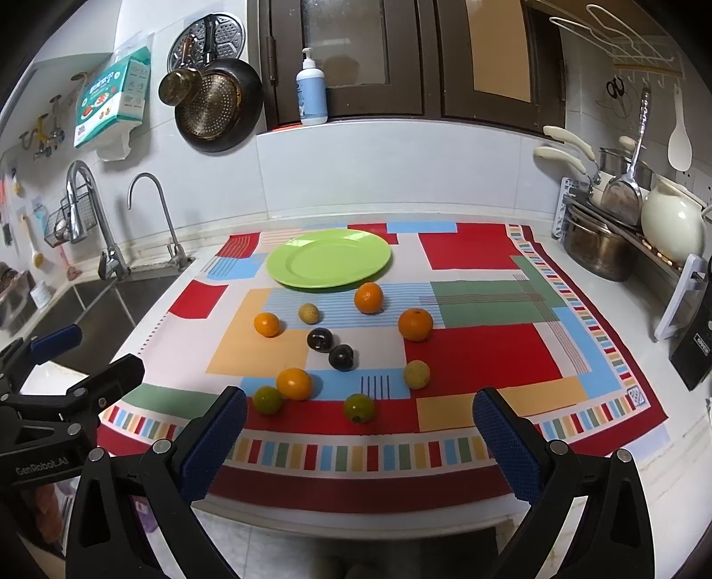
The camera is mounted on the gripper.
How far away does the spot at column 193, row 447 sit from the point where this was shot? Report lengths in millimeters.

64 mm.

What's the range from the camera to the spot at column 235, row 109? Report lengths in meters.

0.402 m.

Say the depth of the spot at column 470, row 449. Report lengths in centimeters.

20.4 cm.

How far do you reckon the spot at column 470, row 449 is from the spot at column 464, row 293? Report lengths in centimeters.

24.4 cm.

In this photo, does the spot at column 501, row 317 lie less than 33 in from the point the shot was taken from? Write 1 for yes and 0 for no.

1

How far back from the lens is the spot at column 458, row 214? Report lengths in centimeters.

56.5 cm.

